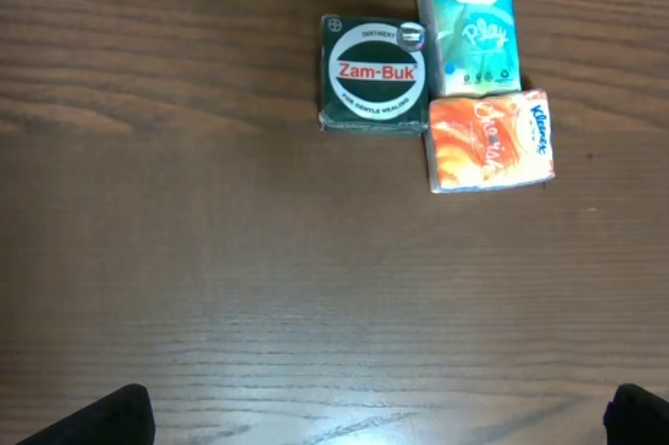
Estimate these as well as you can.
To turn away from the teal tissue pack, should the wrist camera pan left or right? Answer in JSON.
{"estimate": "left"}
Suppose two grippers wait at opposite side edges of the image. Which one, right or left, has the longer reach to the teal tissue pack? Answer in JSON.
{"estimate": "left"}
